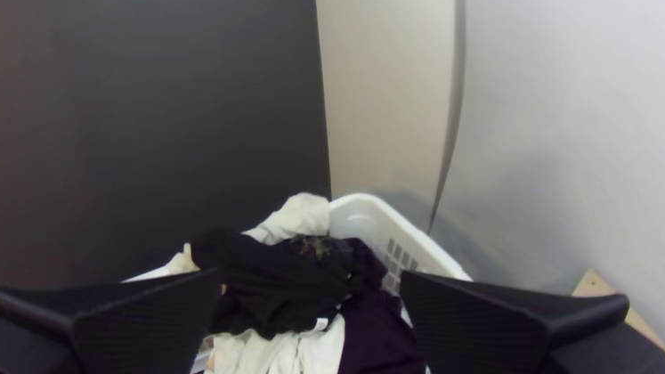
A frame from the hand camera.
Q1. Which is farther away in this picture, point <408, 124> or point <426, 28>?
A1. point <408, 124>

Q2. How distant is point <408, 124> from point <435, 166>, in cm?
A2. 12.9

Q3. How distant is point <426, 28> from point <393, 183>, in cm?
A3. 45.5

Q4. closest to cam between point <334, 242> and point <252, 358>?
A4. point <252, 358>

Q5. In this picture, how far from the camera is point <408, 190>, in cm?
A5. 84.0

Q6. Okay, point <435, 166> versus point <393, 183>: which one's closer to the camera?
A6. point <435, 166>

